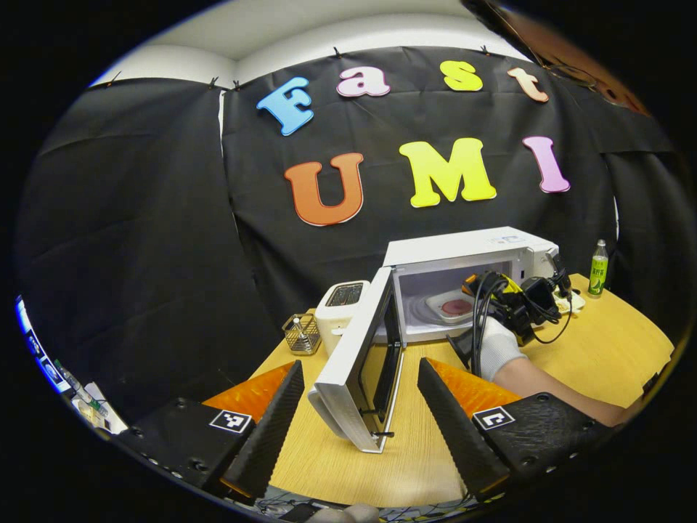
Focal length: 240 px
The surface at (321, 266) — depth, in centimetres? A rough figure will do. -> 88
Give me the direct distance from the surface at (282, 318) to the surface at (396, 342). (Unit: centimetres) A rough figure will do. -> 63
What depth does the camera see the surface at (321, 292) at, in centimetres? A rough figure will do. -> 90
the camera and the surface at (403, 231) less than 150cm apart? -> yes
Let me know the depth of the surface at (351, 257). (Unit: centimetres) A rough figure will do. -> 86
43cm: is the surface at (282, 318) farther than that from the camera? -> yes
